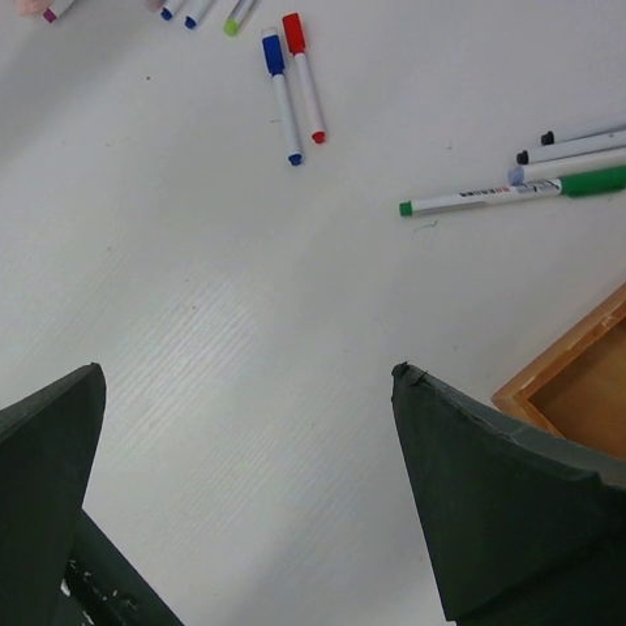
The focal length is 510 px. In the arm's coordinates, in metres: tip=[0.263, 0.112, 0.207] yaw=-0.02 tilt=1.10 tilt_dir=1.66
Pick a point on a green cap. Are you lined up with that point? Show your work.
Green cap: pixel (605, 181)
Spot straight below the gripper: (312, 396)
Error right in the image: about 0.187 m
Error up in the image: about 0.130 m
Image right, in the arm's axes = (cos(yaw), sin(yaw)) = (cos(-0.02), sin(-0.02)) = (1.000, -0.020)
Image up, in the arm's axes = (-sin(yaw), cos(yaw)) = (0.020, 1.000)
Move = error right * image right + error up * image up = 0.187 * (1.000, -0.020) + 0.130 * (0.020, 1.000) = (0.190, 0.126) m
Target = tip + move = (0.263, 0.112) + (0.190, 0.126) = (0.453, 0.238) m
Length of the move = sqrt(0.190^2 + 0.126^2) = 0.228 m
Lined up (within 0.02 m)? 0.228 >= 0.02, so no
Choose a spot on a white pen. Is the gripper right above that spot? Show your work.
White pen: pixel (292, 22)
Spot straight below the gripper: (312, 396)
Error right in the image: about -0.007 m
Error up in the image: about 0.276 m
Image right, in the arm's axes = (cos(yaw), sin(yaw)) = (cos(-0.02), sin(-0.02)) = (1.000, -0.020)
Image up, in the arm's axes = (-sin(yaw), cos(yaw)) = (0.020, 1.000)
Move = error right * image right + error up * image up = -0.007 * (1.000, -0.020) + 0.276 * (0.020, 1.000) = (-0.001, 0.276) m
Target = tip + move = (0.263, 0.112) + (-0.001, 0.276) = (0.262, 0.388) m
Length of the move = sqrt((-0.001)^2 + 0.276^2) = 0.276 m
Lined up (within 0.02 m)? 0.276 >= 0.02, so no
